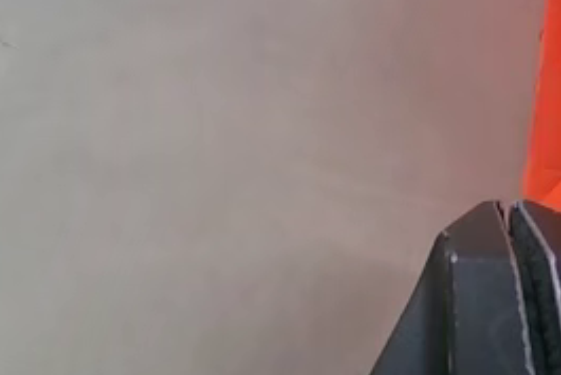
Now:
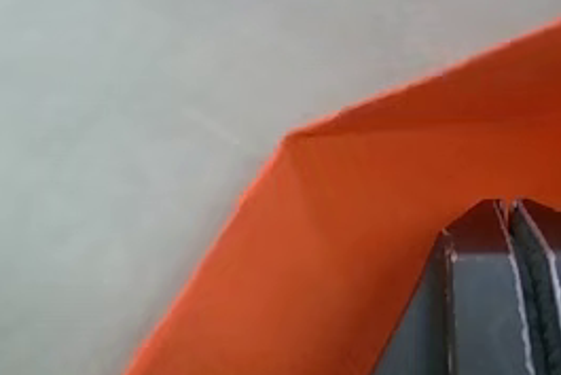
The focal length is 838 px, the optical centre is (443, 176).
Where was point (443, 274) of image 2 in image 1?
on the gripper
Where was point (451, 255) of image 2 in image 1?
on the gripper
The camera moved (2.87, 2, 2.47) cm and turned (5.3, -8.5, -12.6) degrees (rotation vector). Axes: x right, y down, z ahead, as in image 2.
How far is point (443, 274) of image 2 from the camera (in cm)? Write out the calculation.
In image 1: it moves with the camera, so can't triangulate
Depth ≈ 7.4 cm
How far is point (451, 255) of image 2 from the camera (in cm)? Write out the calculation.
In image 1: it moves with the camera, so can't triangulate
Depth ≈ 7.5 cm
